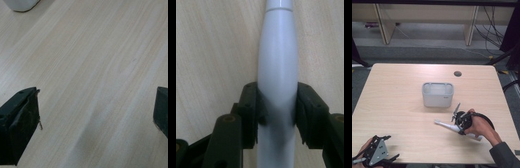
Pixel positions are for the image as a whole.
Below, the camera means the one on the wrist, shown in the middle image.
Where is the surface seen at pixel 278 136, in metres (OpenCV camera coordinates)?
(0.011, 0.031, 0.090)

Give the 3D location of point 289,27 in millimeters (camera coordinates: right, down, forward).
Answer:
(16, -31, 83)

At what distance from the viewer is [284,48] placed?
83 millimetres

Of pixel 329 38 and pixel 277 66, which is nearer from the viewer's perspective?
pixel 277 66

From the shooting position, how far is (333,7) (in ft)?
0.356

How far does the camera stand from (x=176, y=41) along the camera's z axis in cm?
11.1

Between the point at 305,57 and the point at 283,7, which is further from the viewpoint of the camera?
the point at 305,57

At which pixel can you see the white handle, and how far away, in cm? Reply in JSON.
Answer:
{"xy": [278, 76], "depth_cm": 8.5}

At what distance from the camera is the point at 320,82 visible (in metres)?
0.120

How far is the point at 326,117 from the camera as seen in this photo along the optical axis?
0.072 m

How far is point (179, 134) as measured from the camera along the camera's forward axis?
0.126m

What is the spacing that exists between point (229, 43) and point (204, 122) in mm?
67

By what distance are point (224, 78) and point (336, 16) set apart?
95 millimetres

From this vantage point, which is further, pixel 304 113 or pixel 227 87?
pixel 227 87

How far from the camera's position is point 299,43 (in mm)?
115

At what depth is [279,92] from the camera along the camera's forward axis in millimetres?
86
